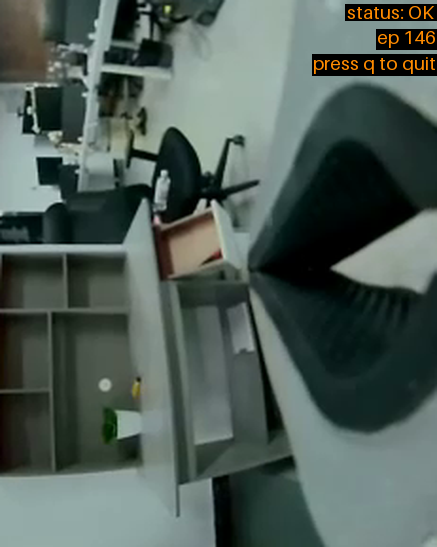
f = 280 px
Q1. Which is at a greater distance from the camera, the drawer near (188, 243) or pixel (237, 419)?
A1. pixel (237, 419)

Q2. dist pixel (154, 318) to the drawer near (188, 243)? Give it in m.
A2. roughly 0.305 m

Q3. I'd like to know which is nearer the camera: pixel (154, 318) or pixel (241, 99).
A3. pixel (154, 318)

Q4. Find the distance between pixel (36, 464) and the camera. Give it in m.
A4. roughly 0.824 m

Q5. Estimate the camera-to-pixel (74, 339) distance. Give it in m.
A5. roughly 1.071 m

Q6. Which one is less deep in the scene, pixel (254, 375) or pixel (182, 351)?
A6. pixel (182, 351)

